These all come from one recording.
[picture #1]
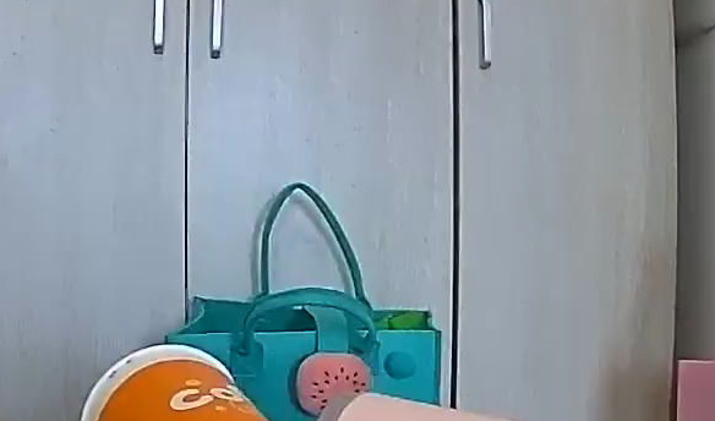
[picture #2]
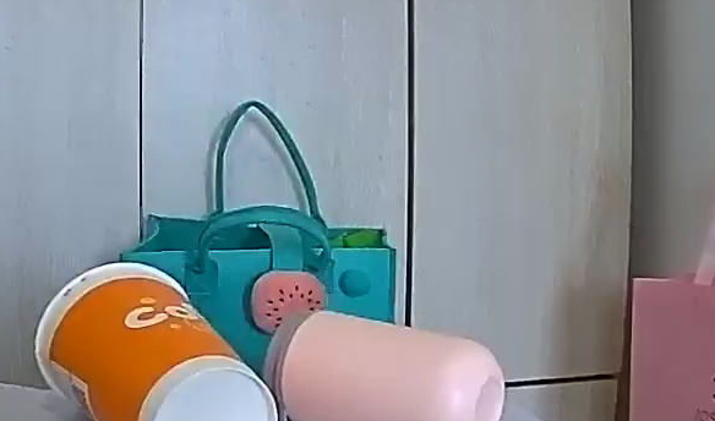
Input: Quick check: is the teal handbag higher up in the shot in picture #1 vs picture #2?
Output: no
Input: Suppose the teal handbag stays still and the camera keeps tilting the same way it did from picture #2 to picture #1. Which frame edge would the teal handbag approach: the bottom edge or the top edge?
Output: the bottom edge
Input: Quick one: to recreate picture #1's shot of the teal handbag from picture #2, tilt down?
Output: no
